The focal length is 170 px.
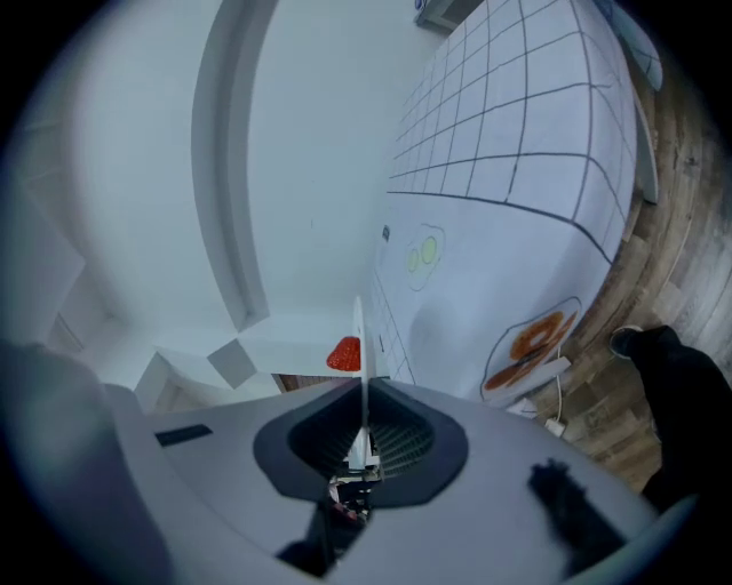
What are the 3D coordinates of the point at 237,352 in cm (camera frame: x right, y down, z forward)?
(-78.2, 36.7, 86.4)

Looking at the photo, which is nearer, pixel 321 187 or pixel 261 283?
pixel 321 187

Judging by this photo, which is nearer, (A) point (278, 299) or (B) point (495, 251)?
(B) point (495, 251)

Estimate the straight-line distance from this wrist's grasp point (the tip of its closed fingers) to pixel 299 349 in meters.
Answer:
0.95

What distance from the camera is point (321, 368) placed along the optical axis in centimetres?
106.7

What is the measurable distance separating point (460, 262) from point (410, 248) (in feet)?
0.55

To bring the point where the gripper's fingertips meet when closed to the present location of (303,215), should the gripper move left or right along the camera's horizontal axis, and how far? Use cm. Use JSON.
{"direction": "left", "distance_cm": 27.6}

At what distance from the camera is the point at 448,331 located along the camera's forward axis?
0.20 m

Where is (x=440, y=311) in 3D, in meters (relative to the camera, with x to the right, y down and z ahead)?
(0.098, 0.027, 0.221)

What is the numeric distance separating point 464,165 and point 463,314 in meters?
0.18

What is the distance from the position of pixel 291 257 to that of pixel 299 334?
42.9 centimetres

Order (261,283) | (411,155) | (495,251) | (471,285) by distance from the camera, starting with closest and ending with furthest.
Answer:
(495,251), (471,285), (411,155), (261,283)

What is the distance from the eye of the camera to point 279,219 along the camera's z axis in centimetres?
69.9

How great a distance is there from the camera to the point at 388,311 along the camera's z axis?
0.46 metres

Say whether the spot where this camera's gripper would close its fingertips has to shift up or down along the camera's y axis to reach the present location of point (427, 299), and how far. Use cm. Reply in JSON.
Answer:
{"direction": "up", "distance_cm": 4.0}

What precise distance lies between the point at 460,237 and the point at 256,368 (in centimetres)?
136.5

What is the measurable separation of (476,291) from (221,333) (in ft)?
3.92

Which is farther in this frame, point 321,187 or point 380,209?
point 380,209

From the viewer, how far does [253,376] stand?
49.52 inches

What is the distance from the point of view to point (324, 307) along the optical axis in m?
1.01

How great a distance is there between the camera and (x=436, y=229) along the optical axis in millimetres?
246

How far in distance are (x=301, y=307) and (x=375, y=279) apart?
1.835 ft

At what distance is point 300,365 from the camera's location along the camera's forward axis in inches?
40.38

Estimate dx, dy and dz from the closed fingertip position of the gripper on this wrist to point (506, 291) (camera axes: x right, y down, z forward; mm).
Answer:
(124, -53, 17)

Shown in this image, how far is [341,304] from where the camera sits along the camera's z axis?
1.00 metres

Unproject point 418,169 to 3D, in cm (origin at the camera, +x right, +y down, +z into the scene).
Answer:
(10.6, -25.8, 31.4)

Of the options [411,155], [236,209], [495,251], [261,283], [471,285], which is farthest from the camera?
[261,283]
